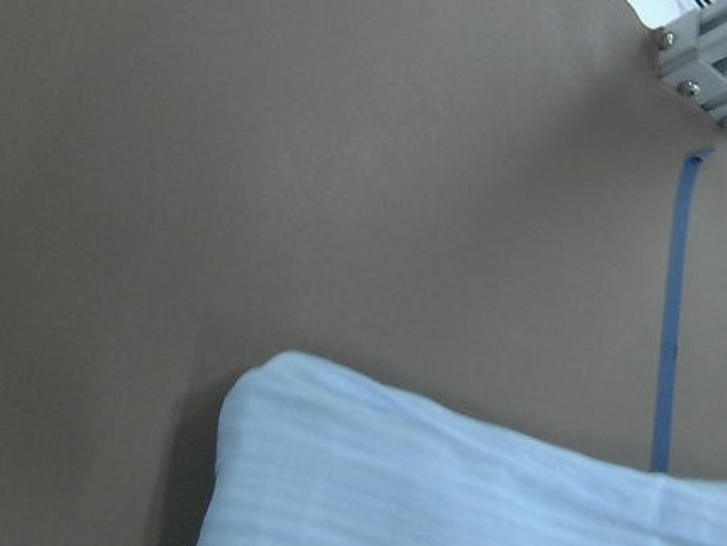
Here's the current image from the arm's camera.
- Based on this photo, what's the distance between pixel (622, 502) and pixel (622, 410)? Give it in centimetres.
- 3.6 centimeters
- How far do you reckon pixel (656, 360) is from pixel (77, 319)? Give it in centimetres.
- 23.0 centimeters
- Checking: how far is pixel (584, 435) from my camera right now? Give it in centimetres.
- 29.7 centimeters
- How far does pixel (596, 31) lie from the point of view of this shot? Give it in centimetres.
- 36.3 centimeters
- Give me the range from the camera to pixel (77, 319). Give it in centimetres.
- 21.0 centimeters
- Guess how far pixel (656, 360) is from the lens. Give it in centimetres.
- 32.8 centimeters
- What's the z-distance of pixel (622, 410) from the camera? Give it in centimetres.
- 31.1 centimeters
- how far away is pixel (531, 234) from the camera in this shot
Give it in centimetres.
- 30.8 centimeters
